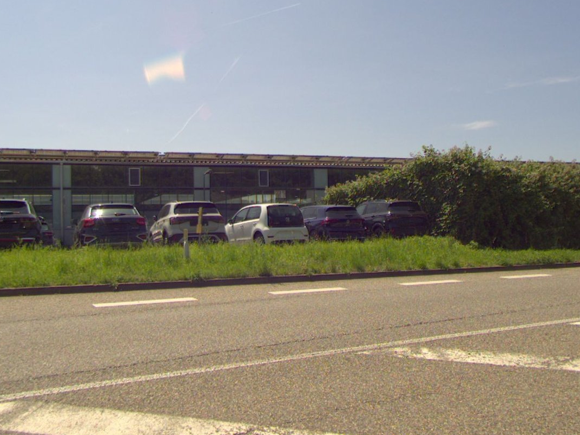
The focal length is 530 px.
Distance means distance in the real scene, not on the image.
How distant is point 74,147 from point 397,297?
24.6 m

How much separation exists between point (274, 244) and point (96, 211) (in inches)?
181

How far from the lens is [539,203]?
18.9 m

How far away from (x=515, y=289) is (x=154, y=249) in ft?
22.6

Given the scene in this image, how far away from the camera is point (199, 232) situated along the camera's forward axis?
41.9 feet

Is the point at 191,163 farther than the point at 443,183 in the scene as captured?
Yes

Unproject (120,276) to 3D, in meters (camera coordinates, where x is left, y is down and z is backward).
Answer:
(2.98, 0.99, -9.12)

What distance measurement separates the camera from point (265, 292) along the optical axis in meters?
8.68

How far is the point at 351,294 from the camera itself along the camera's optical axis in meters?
8.39

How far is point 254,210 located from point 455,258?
5.78 m

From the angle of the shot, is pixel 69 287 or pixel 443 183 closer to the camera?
pixel 69 287

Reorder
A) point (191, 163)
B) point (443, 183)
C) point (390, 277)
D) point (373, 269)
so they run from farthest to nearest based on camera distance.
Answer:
1. point (191, 163)
2. point (443, 183)
3. point (373, 269)
4. point (390, 277)

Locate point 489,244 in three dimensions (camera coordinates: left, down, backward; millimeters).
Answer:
(-5598, 734, -15918)

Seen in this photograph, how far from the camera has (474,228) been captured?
731 inches

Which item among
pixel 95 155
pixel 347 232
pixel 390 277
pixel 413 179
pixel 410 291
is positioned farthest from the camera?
pixel 95 155

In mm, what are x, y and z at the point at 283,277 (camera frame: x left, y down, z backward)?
(150, 1111, -10331)

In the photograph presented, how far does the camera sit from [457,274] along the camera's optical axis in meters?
11.6

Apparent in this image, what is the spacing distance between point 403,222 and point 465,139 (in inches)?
133

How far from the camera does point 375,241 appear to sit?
13969 millimetres

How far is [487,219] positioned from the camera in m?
19.1

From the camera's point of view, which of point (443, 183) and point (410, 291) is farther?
point (443, 183)

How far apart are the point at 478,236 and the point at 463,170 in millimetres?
2275

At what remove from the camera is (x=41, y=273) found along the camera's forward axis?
28.2 feet
